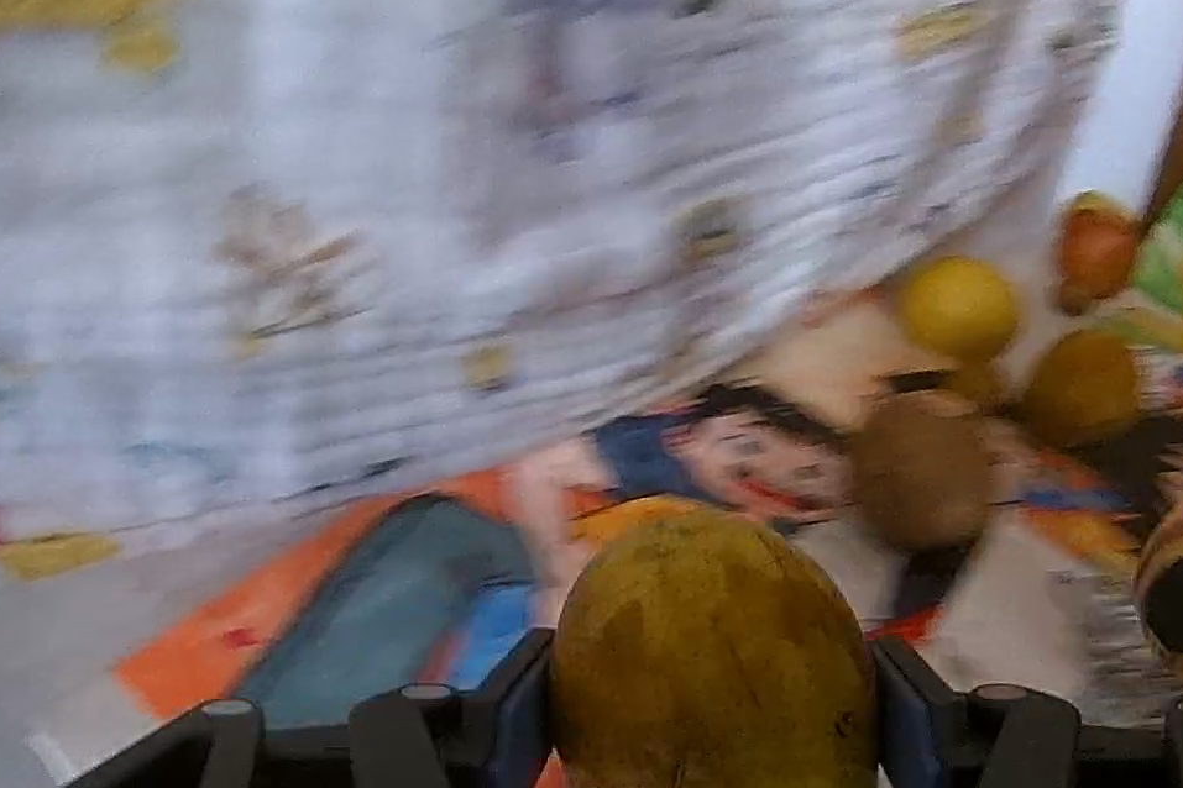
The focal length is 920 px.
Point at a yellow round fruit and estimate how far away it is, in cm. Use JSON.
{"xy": [708, 679], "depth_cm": 11.8}
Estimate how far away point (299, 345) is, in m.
0.171
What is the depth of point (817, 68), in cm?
26.5
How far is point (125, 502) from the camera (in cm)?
16.1
